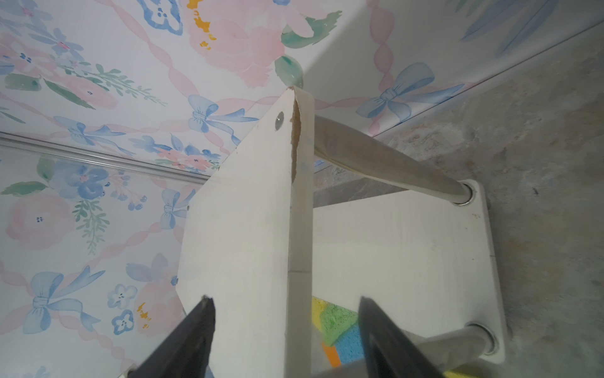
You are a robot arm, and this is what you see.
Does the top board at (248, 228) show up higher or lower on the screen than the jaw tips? Higher
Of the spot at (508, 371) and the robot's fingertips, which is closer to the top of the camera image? The robot's fingertips
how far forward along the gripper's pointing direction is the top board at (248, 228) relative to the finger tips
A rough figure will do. Approximately 7 cm
